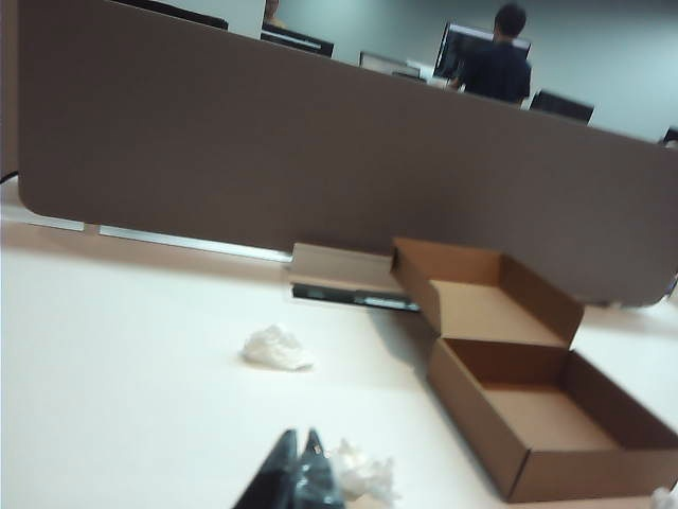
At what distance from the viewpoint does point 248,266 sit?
79.2 centimetres

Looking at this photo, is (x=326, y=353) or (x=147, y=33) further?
(x=147, y=33)

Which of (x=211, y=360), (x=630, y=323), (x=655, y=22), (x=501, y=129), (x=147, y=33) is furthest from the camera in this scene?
(x=655, y=22)

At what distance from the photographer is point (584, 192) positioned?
86.5 cm

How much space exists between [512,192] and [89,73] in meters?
0.68

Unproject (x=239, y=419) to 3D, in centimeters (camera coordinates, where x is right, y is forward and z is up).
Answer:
(-10.3, 45.9, -15.6)

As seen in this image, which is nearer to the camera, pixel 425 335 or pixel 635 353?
pixel 425 335

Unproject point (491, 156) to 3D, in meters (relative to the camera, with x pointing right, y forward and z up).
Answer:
(0.239, 0.806, 0.166)

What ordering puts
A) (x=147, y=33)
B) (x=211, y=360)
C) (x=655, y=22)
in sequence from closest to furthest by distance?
1. (x=211, y=360)
2. (x=147, y=33)
3. (x=655, y=22)

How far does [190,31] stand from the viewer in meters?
0.67

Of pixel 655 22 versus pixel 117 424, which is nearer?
pixel 117 424

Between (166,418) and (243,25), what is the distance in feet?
7.70

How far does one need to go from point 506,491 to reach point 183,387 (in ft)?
1.05

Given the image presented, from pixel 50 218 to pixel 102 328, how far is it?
335 mm

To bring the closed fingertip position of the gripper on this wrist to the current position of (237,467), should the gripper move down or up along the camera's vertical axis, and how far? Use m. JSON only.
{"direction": "down", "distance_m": 0.140}

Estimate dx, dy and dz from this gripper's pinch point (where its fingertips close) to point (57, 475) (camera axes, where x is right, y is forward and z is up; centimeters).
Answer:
(-20.8, 26.5, -12.6)

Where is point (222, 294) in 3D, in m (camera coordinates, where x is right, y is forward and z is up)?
(-0.177, 0.680, -0.054)

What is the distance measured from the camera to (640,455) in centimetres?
45.7

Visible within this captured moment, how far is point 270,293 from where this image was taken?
0.72 m

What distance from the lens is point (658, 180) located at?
87.7 centimetres

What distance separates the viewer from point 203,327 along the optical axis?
59.2 cm

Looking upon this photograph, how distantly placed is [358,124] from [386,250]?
0.746 ft

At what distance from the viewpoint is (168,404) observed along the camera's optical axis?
1.495 ft

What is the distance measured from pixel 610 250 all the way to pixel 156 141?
83.6cm

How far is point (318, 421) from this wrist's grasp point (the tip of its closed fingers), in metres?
0.41

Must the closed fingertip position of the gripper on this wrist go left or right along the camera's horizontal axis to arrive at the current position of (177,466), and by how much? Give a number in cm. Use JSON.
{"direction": "left", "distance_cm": 13.0}

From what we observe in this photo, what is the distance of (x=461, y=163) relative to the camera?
2.639 ft
